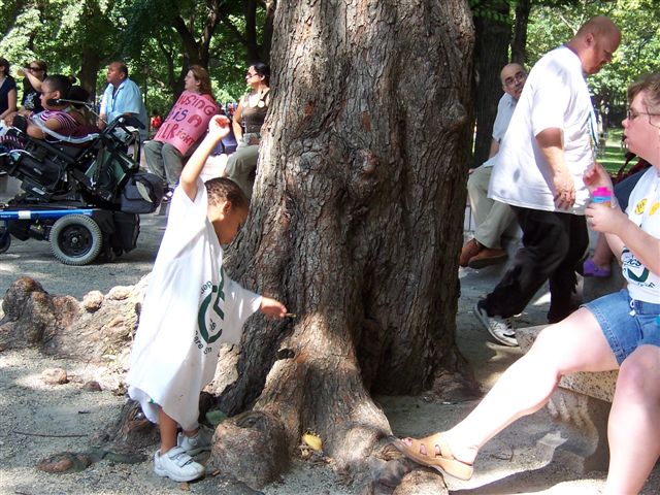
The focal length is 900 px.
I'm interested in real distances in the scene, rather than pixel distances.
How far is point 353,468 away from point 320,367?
1.85ft

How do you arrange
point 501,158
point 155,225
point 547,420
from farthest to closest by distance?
point 155,225 > point 501,158 > point 547,420

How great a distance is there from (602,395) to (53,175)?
6.32 meters

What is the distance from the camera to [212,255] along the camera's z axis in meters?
3.60

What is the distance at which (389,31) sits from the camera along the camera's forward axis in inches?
170

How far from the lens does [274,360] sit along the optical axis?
4.16 metres

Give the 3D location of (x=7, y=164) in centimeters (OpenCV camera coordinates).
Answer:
(-302, -78, 843)

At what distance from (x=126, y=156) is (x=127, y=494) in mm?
5210

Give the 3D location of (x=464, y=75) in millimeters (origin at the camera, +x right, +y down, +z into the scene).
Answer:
(676, -862, 4520)

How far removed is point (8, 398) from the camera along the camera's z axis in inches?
178

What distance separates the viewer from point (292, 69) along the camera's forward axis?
4.30 m

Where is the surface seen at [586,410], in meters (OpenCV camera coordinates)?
(1.05, 0.67, 3.68)

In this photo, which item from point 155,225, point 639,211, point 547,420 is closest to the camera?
point 639,211

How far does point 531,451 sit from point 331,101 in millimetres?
1850

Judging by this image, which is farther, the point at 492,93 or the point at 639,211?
the point at 492,93

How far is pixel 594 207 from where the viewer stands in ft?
10.2

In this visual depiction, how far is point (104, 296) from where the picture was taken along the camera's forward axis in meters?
5.45

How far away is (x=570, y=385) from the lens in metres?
3.58

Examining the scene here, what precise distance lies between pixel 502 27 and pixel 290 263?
28.3ft

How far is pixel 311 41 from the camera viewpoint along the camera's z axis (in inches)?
169

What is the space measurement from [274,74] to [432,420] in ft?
6.11

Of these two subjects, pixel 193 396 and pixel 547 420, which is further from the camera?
pixel 547 420

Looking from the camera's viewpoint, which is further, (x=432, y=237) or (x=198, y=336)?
(x=432, y=237)
